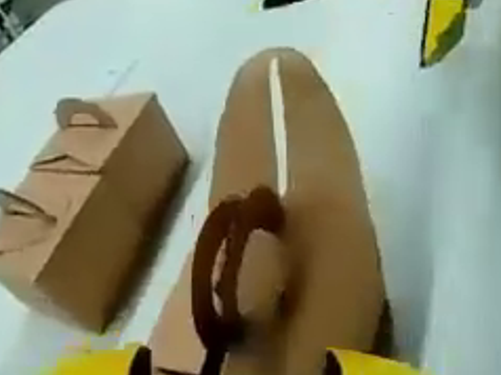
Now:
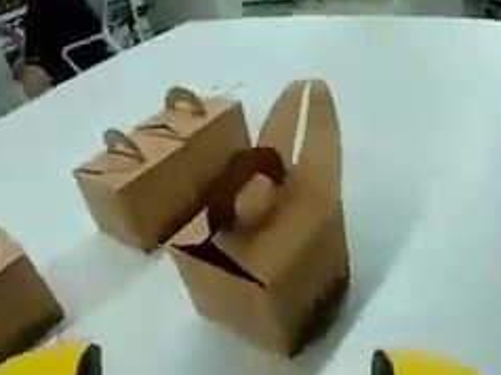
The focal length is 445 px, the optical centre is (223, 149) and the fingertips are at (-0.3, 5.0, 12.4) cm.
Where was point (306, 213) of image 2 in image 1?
[340, 276]
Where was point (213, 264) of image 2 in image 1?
out of view
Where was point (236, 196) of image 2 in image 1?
[236, 281]
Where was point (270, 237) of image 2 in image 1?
[302, 326]
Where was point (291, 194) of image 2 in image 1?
[306, 247]
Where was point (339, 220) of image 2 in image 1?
[378, 261]
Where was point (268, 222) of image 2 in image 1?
[291, 304]
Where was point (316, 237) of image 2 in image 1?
[366, 309]
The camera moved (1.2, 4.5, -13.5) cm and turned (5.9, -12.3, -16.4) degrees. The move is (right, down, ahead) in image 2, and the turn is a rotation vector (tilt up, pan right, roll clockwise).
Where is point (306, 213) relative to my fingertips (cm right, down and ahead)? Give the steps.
Same point in image 1: (340, 276)
Lens distortion: small
Without the rotation = (340, 276) rotated by (-5.9, 12.3, 16.4) degrees = (402, 385)
Shift in y = 385 - 213 = 172 px
Pixels from centre = 385 - 149 = 236 px
Depth = (focal length * move down - pixels from centre * move ahead) / shift = (445 * 4.5 - 236 * (-13.5)) / 172 = (2002.5 - (-3186)) / 172 = 5188.5 / 172 = 30.2 cm
Right of the camera = (x - centre x) * depth / focal length = (306 - 223) * 30.2 / 445 = 5.6 cm
Down from the camera = (y - centre y) * depth / focal length = (213 - 149) * 30.2 / 445 = 4.3 cm
From the fingertips = (right, down, depth) - fingertips = (5.6, 4.3, 30.2) - (-0.3, 5.0, 12.4) = (5.9, -0.7, 17.8) cm
Between the fingers? no
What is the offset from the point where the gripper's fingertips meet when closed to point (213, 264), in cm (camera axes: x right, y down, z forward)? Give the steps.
Same point in image 1: out of view, so can't triangulate
Depth by eye: about 29.8 cm
Right of the camera: about -0.7 cm
Down from the camera: about 7.9 cm
From the fingertips = (right, down, depth) - fingertips = (-0.7, 7.9, 29.8) - (-0.3, 5.0, 12.4) = (-0.4, 2.9, 17.4) cm
Between the fingers? no
